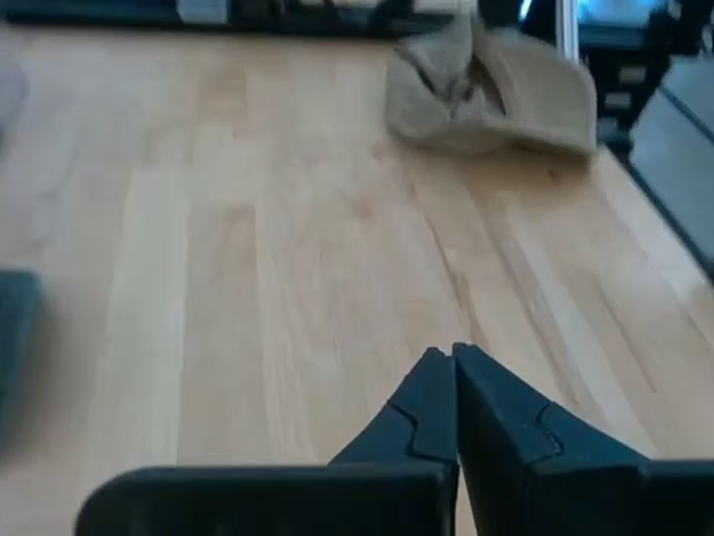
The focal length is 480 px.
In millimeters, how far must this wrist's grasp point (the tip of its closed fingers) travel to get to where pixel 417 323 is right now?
230

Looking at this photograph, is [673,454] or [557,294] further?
[557,294]

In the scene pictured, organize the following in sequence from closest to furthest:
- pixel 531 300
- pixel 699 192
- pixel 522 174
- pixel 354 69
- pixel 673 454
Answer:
pixel 673 454, pixel 531 300, pixel 522 174, pixel 354 69, pixel 699 192

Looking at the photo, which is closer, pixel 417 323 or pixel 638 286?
pixel 417 323

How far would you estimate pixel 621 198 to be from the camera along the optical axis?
451mm

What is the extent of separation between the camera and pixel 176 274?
349mm

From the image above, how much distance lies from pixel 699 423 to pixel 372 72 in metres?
0.468

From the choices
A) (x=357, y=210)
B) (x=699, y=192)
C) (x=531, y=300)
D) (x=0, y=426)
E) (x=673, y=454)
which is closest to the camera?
(x=0, y=426)

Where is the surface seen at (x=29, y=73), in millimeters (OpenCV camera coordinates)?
(-311, -185, 489)

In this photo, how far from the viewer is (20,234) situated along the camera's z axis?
36.1 centimetres

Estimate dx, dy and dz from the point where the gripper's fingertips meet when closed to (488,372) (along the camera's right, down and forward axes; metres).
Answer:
(0.004, -0.001, -0.022)

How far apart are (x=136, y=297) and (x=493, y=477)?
0.311 m

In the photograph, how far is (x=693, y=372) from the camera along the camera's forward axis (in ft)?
1.070

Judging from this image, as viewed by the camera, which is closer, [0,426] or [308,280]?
[0,426]

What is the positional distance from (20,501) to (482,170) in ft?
1.348

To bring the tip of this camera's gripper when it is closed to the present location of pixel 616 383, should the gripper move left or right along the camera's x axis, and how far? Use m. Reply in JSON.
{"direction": "right", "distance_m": 0.160}

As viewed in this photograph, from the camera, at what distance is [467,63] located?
484 mm

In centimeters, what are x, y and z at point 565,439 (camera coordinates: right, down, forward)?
(2.8, 2.3, 6.1)

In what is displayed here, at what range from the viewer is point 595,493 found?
1.59 inches

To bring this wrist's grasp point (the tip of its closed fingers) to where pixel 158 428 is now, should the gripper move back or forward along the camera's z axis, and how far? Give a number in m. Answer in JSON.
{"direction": "forward", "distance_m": 0.170}

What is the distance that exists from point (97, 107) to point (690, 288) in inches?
21.71

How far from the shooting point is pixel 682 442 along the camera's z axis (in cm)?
29.2

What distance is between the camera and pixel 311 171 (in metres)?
0.432

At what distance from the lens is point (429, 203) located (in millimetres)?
419

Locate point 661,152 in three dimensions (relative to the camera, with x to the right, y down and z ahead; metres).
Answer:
(1.383, -0.527, 2.063)

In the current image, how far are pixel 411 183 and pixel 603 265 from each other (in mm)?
181

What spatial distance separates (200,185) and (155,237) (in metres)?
0.064
